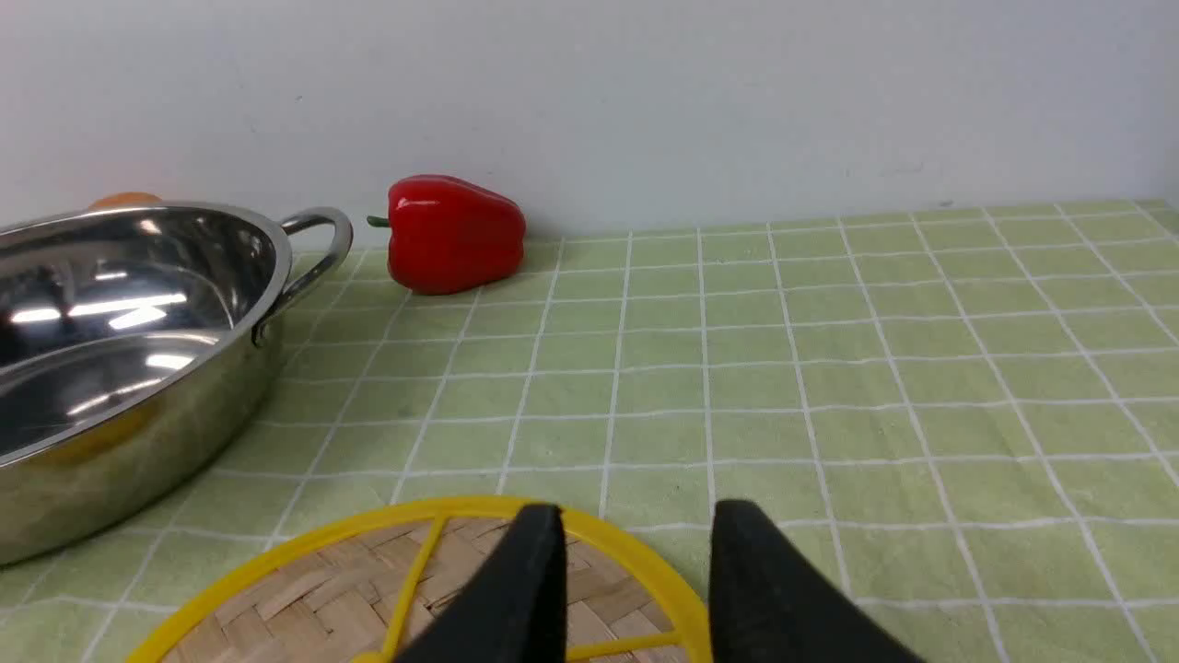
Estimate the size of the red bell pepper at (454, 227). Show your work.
Physical size ≈ 8.5 cm
Opposite edges: (388, 248), (518, 208)
Apparent size = √((518 − 388)² + (248 − 208)²) = 136 px
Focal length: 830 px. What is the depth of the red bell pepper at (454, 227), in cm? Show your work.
Distance = focal length × physical size ÷ apparent size = 830 × 8.5 ÷ 136 = 51.9 cm
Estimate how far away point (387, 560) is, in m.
0.292
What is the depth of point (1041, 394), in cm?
35.6
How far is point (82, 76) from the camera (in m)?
0.538
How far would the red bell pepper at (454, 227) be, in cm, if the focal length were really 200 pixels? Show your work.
Distance = focal length × physical size ÷ apparent size = 200 × 8.5 ÷ 136 = 12.5 cm
